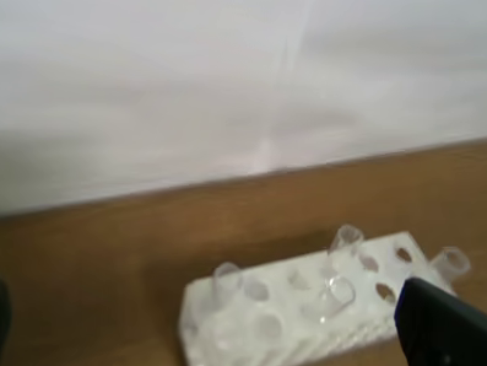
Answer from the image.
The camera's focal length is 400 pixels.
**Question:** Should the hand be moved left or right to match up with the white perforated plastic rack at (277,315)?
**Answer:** right

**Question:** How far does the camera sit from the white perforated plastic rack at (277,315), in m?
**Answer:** 0.250

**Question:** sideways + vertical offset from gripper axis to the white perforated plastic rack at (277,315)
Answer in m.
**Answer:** right: 0.045 and down: 0.126

